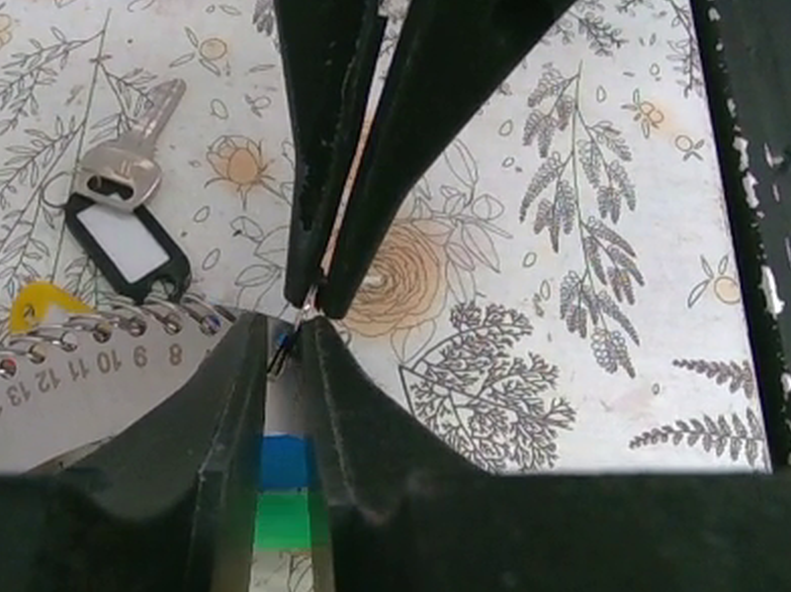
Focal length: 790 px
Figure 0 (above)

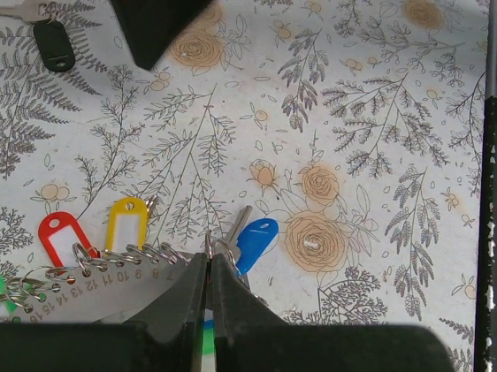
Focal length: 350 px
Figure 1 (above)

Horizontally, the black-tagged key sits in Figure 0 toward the left.
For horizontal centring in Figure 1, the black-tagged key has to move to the right.
